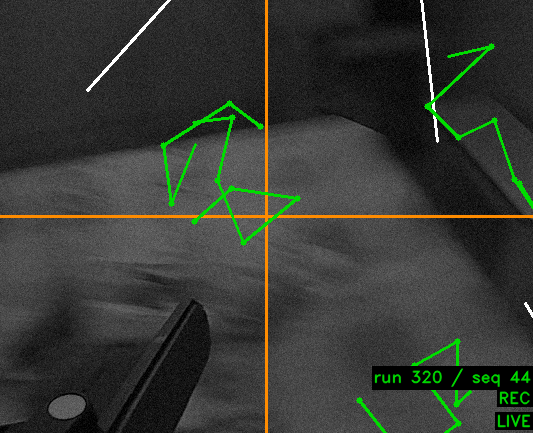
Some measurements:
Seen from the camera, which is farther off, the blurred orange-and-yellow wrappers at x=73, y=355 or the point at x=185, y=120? The point at x=185, y=120.
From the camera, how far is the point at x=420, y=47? 40.9 inches.
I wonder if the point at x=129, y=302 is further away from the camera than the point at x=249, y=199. Nope.
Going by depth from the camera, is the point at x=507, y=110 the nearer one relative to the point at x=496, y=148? Nope.
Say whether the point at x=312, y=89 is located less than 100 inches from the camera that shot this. Yep.
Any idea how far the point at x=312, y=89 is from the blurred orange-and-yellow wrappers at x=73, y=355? 39.1 inches.
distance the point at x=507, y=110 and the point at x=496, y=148 8.0 inches.
